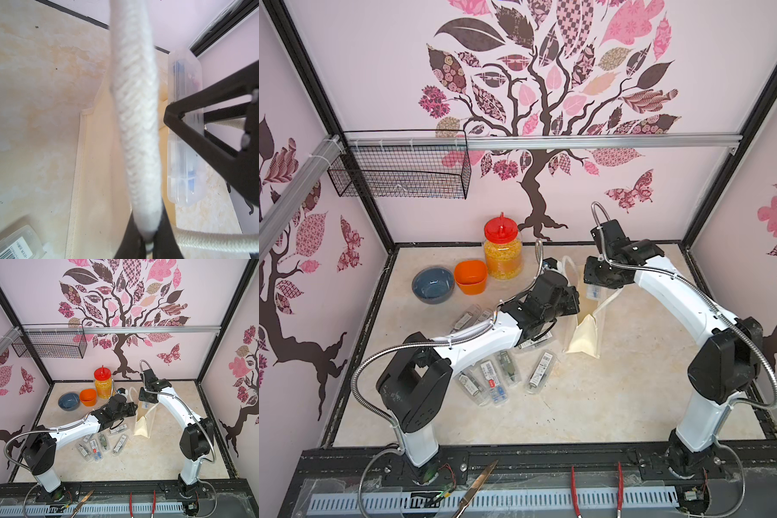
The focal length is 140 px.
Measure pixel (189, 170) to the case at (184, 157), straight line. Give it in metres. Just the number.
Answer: 0.013
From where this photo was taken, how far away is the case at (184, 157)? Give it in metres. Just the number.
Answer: 0.125
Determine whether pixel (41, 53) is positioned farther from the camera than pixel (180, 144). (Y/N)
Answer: Y
